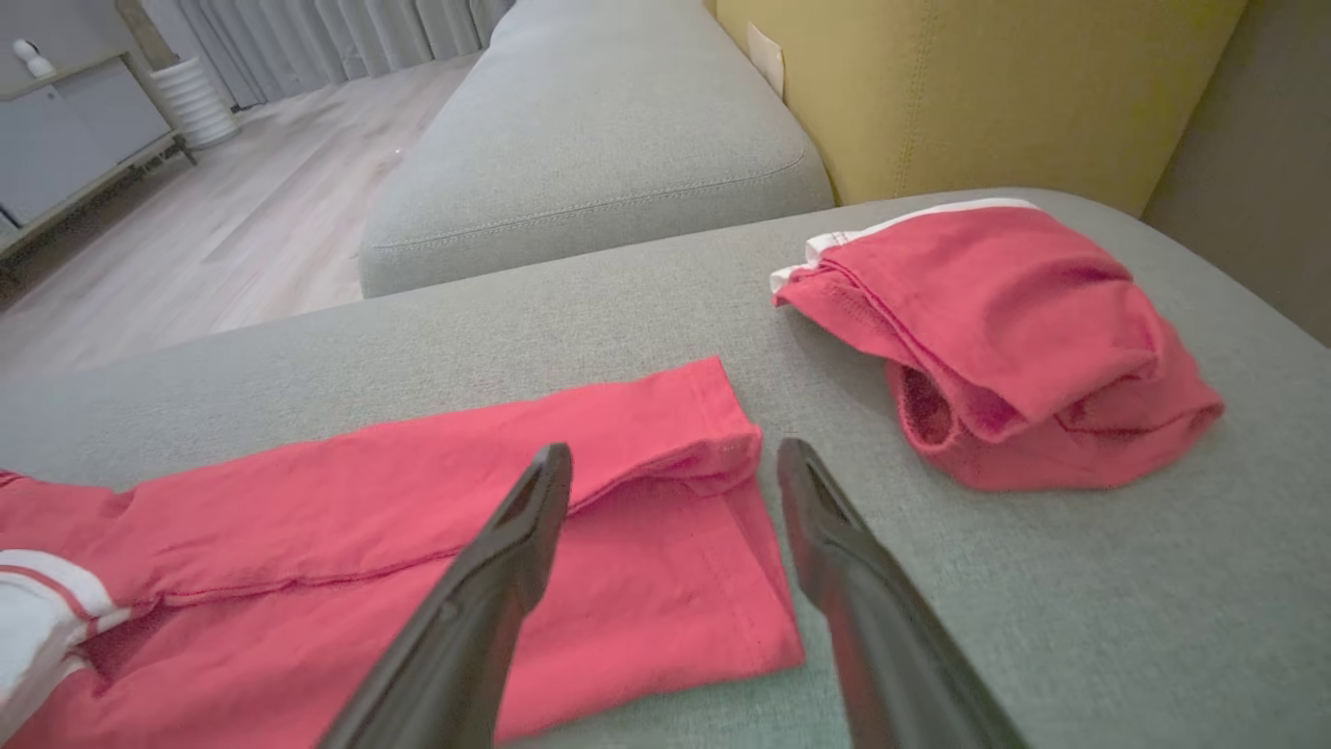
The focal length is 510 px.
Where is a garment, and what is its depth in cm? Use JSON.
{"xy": [1051, 391], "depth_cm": 16.8}
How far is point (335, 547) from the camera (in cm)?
21.5
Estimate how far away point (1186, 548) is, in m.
0.18
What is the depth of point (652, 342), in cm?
28.8
